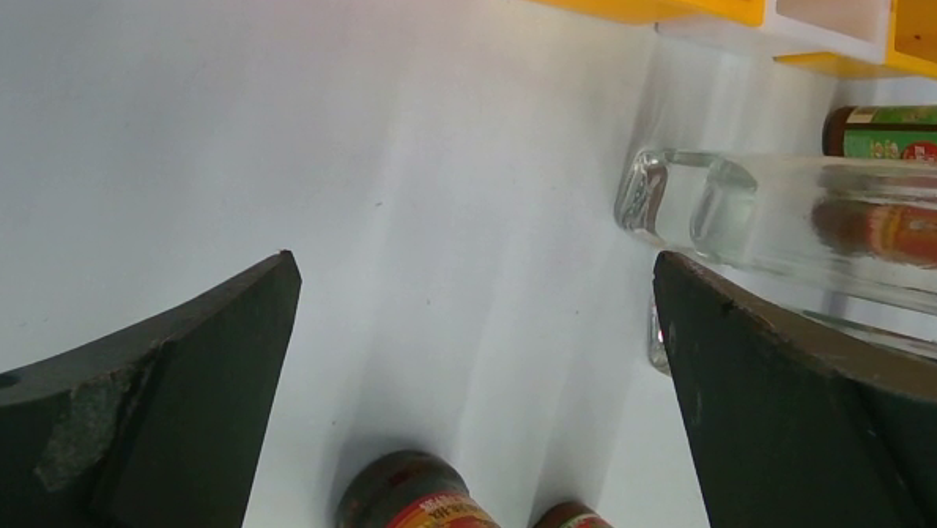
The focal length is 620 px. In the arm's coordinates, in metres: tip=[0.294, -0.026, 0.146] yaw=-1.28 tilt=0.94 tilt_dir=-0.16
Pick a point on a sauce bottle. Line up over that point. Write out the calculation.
Sauce bottle: pixel (922, 134)
Going straight down, the gripper lands at: (311, 218)
Offset right in the image: about 0.401 m
Offset up in the image: about 0.040 m
Image right, in the arm's axes = (cos(yaw), sin(yaw)) = (cos(-1.28), sin(-1.28)) = (0.287, -0.958)
Image up, in the arm's axes = (-sin(yaw), cos(yaw)) = (0.958, 0.287)
Move = offset right * image right + offset up * image up = 0.401 * (0.287, -0.958) + 0.040 * (0.958, 0.287) = (0.153, -0.373) m
Target = tip + move = (0.294, -0.026) + (0.153, -0.373) = (0.447, -0.399) m
Length of the move = sqrt(0.153^2 + (-0.373)^2) = 0.403 m
Already lined up (within 0.02 m)? 0.403 >= 0.02, so no
